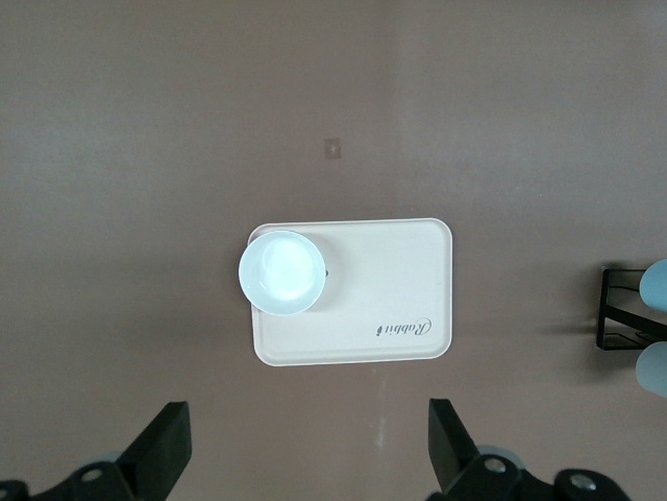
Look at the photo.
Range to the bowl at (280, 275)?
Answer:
About 59 cm.
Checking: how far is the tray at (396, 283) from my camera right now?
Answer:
Its depth is about 62 cm.
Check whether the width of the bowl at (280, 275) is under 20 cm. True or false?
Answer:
True.
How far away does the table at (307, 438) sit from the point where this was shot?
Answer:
Looks like 65 cm.
